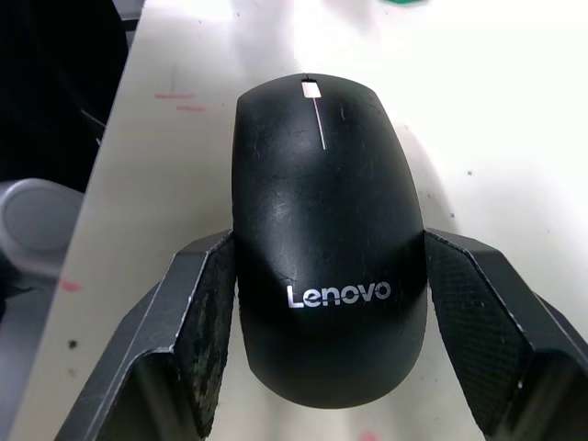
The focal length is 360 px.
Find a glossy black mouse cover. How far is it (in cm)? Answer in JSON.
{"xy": [332, 277], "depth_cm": 8.5}
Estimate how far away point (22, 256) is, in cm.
27.8
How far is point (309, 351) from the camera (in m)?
0.084
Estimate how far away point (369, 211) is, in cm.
9.3
